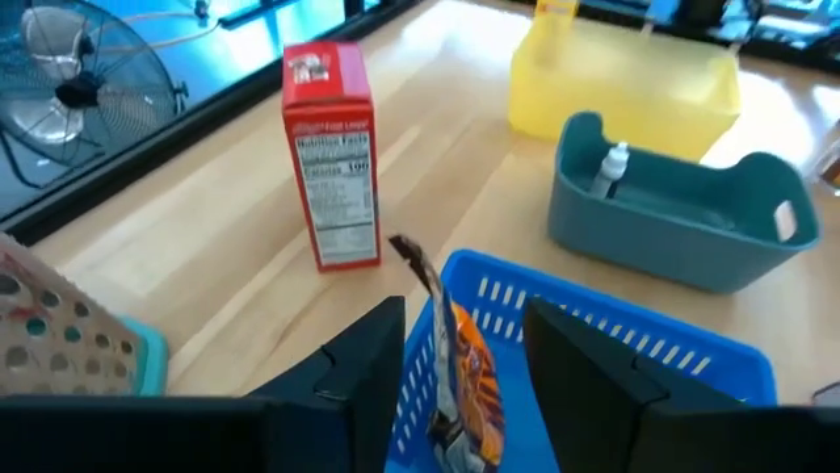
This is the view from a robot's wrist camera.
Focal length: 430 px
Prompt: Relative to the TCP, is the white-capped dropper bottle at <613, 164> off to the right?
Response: Yes.

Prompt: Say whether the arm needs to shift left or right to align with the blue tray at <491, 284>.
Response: right

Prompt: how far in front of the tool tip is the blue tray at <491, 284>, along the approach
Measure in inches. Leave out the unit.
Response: 4.3

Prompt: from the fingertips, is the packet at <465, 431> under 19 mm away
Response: No.

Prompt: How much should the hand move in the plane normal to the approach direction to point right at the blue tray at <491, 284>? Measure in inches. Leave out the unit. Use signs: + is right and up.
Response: (1.0, -1.7)

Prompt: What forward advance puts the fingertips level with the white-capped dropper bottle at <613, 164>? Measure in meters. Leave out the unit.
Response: 0.211

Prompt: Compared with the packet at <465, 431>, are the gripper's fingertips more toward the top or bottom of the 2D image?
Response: Top.

